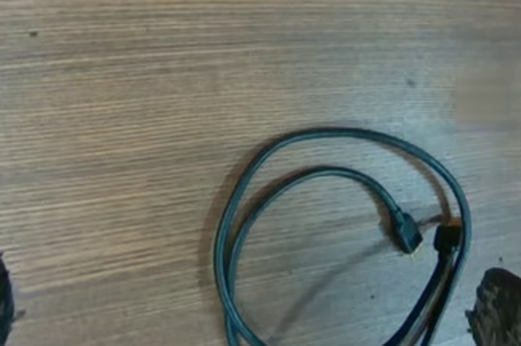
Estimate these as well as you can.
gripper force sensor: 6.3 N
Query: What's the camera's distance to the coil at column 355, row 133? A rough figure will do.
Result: 31 centimetres.
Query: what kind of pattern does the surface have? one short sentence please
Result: it has a streaky wood-grain pattern.
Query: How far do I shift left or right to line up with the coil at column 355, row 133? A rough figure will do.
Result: Right 6 centimetres.
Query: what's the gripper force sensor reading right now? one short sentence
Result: the gripper force sensor reads 6.3 N.
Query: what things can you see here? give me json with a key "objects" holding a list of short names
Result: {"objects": ["dark cable with connectors", "wood-grain surface", "dark gripper fingers"]}
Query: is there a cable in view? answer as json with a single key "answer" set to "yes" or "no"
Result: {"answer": "yes"}
